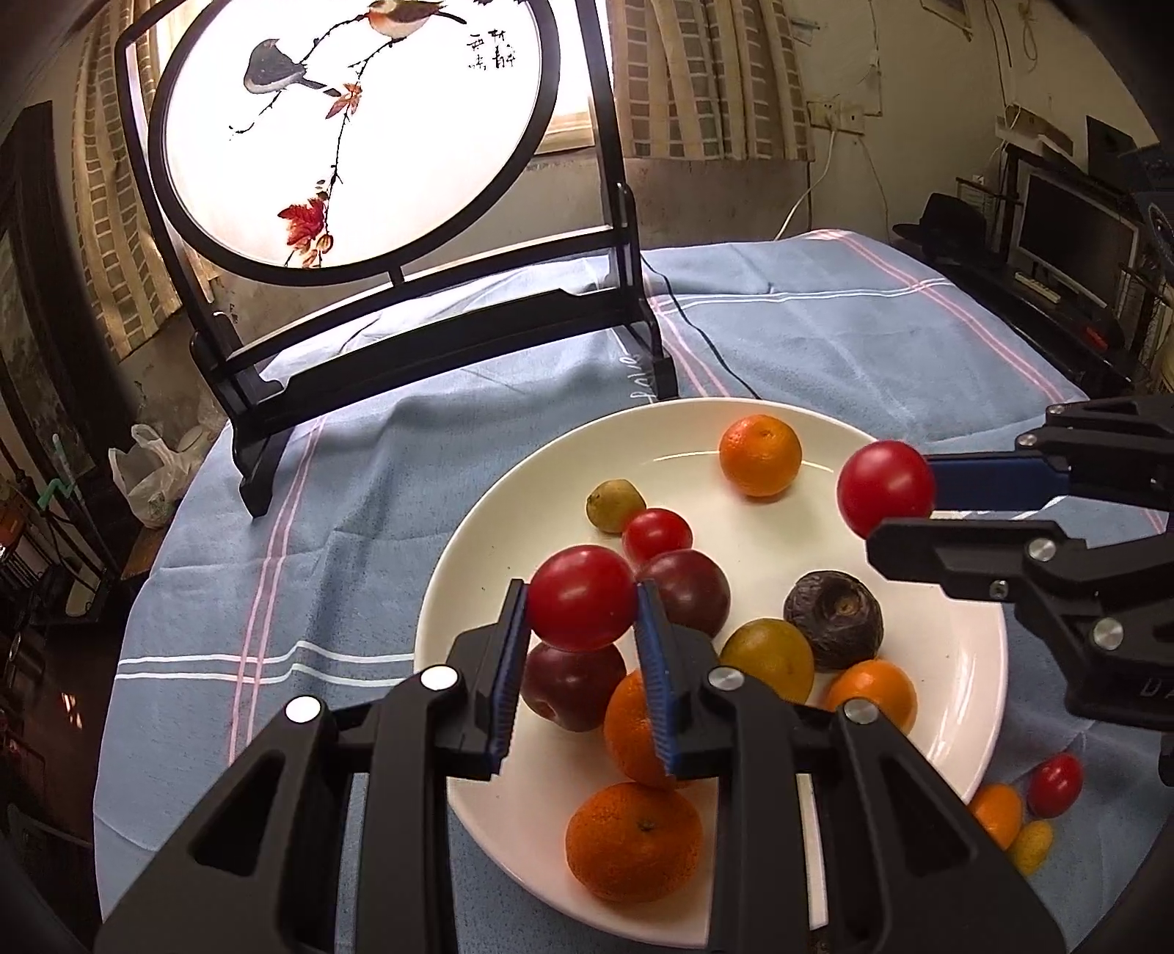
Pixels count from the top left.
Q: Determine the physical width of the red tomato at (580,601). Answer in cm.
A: 2.8 centimeters.
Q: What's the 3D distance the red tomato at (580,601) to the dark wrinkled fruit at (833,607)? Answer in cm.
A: 11.2 centimeters.
